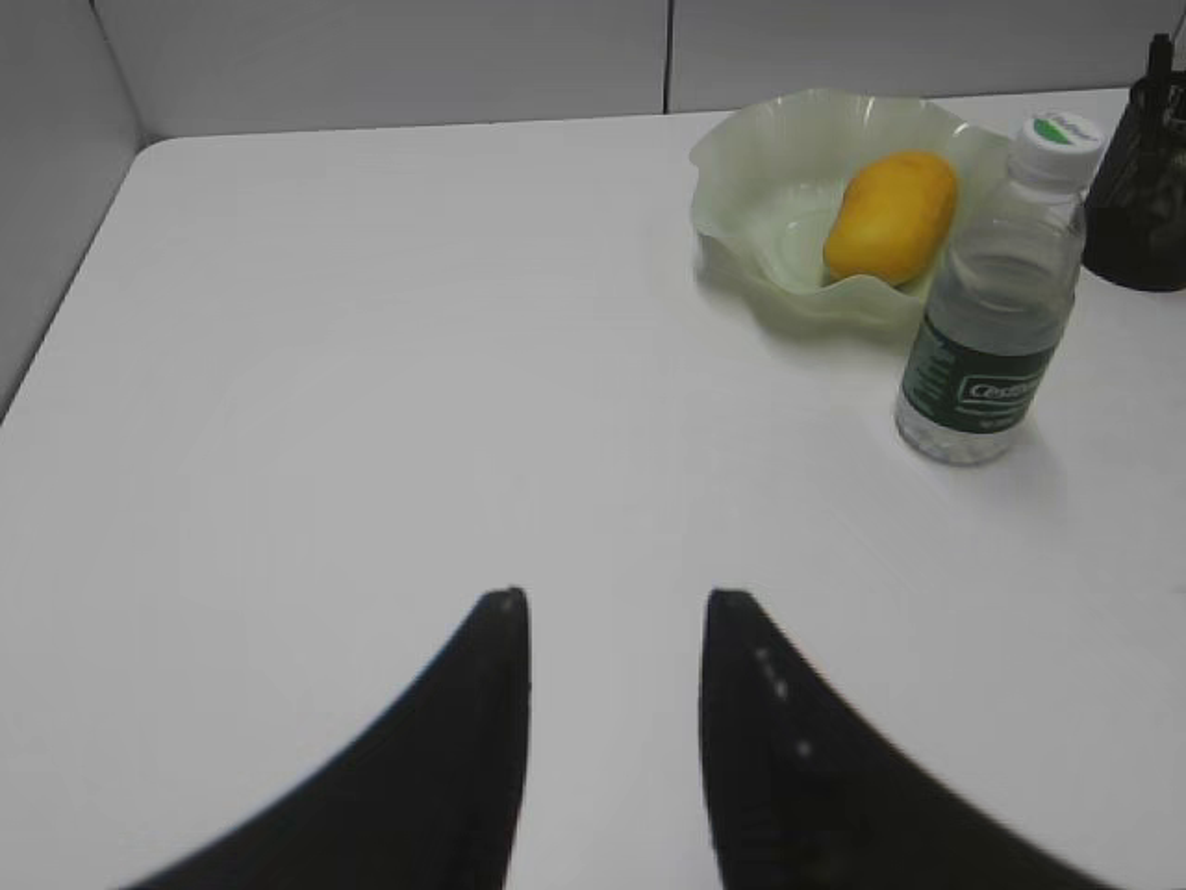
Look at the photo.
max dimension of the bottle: 17 centimetres.
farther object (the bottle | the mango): The mango.
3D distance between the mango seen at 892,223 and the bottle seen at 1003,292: 15 centimetres.
